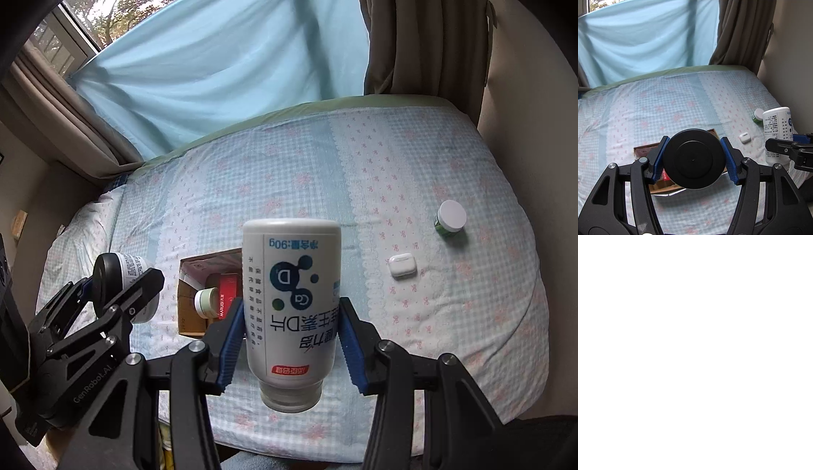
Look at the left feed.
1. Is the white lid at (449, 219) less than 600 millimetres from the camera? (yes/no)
Yes.
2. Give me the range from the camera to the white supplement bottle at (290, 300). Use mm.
Approx. 85 millimetres.
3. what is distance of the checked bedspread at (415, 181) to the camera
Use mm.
Approx. 468 millimetres.
